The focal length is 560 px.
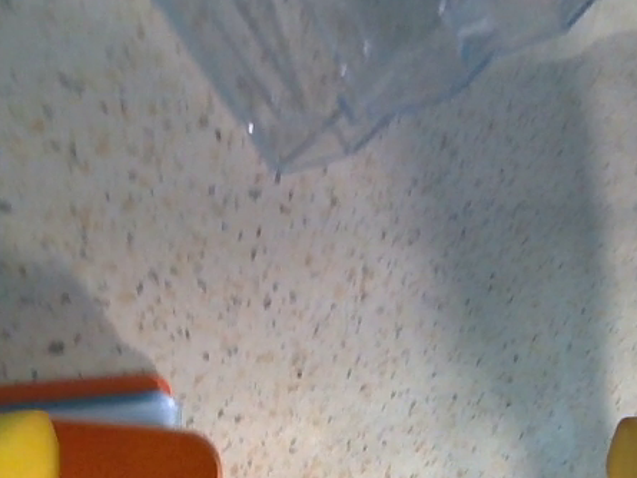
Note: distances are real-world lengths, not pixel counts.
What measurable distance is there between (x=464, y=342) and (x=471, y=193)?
0.064 meters

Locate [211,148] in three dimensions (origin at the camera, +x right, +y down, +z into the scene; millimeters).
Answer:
(-32, -27, 165)

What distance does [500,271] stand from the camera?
0.255 meters

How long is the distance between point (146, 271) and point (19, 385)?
0.041m

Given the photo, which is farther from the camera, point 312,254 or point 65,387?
point 312,254

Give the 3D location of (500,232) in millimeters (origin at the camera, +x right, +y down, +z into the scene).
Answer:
(84, -3, 255)

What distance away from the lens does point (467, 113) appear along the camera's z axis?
9.44 inches

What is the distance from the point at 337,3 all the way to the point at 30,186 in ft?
0.389

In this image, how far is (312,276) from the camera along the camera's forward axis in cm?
18.8

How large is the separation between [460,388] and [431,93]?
0.408ft

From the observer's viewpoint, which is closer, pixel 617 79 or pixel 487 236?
pixel 487 236

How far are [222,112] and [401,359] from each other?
0.115 metres

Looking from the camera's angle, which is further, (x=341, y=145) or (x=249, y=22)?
(x=341, y=145)

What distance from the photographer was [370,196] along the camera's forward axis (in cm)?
20.5

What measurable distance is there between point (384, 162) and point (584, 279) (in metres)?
0.163

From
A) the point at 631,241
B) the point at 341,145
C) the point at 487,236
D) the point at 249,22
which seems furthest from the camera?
the point at 631,241

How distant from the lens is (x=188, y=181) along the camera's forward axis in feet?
0.527

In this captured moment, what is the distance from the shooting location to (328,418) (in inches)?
7.60

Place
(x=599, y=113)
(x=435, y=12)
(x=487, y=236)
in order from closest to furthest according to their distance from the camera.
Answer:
1. (x=435, y=12)
2. (x=487, y=236)
3. (x=599, y=113)

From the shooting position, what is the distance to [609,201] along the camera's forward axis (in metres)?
0.322

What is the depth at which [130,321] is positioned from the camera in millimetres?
151

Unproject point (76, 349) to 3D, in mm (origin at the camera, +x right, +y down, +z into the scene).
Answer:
(-62, 28, 142)

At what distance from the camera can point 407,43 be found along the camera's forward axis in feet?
0.708
